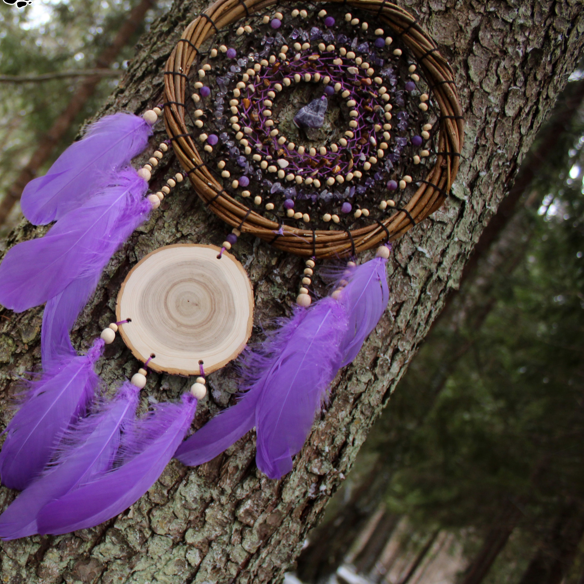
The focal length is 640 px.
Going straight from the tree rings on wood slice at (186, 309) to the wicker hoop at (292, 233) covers 3.1 inches.
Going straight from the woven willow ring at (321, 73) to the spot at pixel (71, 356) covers 9.3 inches.
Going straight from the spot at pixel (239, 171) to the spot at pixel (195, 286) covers 3.2 inches.
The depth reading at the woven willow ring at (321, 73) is 16.4 inches.
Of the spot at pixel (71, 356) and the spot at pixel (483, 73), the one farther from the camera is the spot at pixel (483, 73).
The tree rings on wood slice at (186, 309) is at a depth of 14.4 inches.
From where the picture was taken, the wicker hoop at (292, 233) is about 15.2 inches away.
